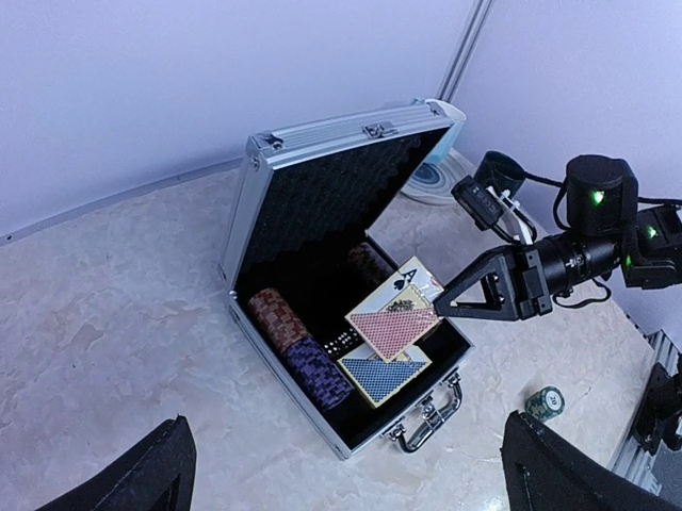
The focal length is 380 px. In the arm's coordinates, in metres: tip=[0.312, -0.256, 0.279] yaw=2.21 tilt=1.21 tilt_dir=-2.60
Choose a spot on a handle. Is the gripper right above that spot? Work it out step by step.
Handle: pixel (434, 415)
Going straight down, the gripper lands at: (274, 508)
Gap right in the image ≈ 0.161 m
Gap up in the image ≈ 0.097 m
Image right, in the arm's axes = (cos(yaw), sin(yaw)) = (cos(2.21), sin(2.21)) = (-0.597, 0.803)
Image up, in the arm's axes = (-sin(yaw), cos(yaw)) = (-0.803, -0.597)
Move = gap right × image right + gap up × image up = 0.161 × (-0.597, 0.803) + 0.097 × (-0.803, -0.597) = (-0.174, 0.071) m
New position = tip + move = (0.312, -0.256) + (-0.174, 0.071) = (0.138, -0.185) m
Distance to move = √((-0.174)² + 0.071²) = 0.188 m
Lined up (within 0.02 m)? 0.188 ≥ 0.02, so no
